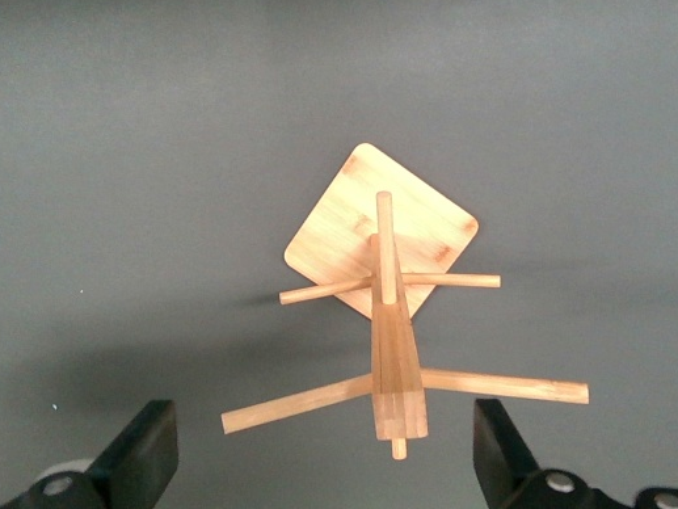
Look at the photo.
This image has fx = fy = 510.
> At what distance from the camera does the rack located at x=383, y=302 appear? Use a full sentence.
In camera coordinates, the rack located at x=383, y=302 has a depth of 35.5 cm.
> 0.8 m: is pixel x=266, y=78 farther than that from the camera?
Nope
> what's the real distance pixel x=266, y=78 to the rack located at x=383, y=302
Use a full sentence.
A string stretched from pixel x=266, y=78 to the rack located at x=383, y=302 would measure 30.2 cm.
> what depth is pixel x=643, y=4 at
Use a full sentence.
Looking through the camera, pixel x=643, y=4 is about 49.5 cm away.
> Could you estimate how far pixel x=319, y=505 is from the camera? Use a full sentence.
From the lens, pixel x=319, y=505 is about 66.1 cm away.
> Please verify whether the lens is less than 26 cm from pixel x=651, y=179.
Nope
